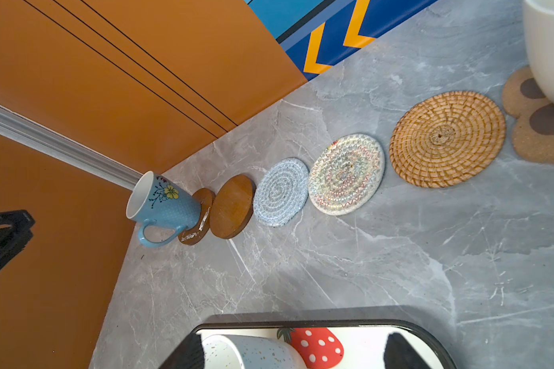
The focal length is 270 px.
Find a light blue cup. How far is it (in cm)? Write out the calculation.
Location: (162, 206)
Edge pixels: (132, 193), (182, 231)
Apparent size = sqrt((182 - 132)**2 + (231 - 193)**2) = 63 px
Actual size ~ 11.0 cm
Depth = focal length * actual size / apparent size = 270 * 11.0 / 63 = 47.1 cm
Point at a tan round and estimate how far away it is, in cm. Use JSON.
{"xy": [448, 136], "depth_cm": 27.4}
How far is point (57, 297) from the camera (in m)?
0.603
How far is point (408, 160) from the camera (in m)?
0.290
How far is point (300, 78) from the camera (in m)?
0.511
